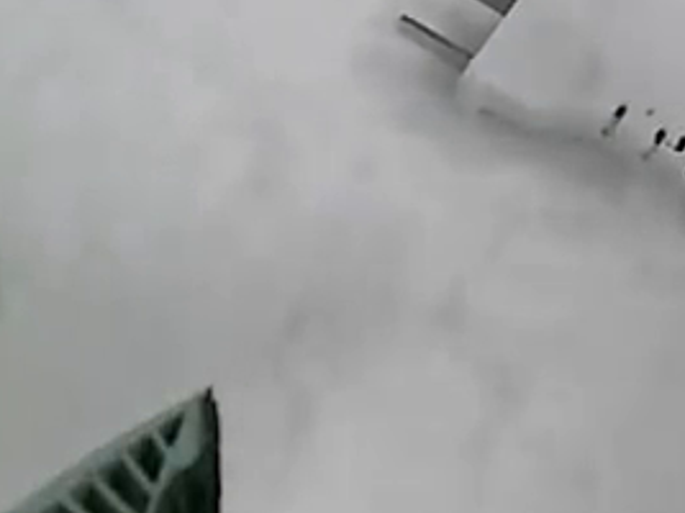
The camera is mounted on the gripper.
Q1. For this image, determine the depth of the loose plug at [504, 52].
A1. The loose plug at [504, 52] sits about 17 cm away.

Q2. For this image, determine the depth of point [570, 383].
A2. Point [570, 383] sits about 17 cm away.

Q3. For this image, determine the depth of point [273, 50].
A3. Point [273, 50] sits about 18 cm away.

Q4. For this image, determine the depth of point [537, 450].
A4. Point [537, 450] sits about 17 cm away.

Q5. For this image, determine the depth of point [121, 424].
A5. Point [121, 424] sits about 17 cm away.

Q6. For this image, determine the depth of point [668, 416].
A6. Point [668, 416] sits about 17 cm away.

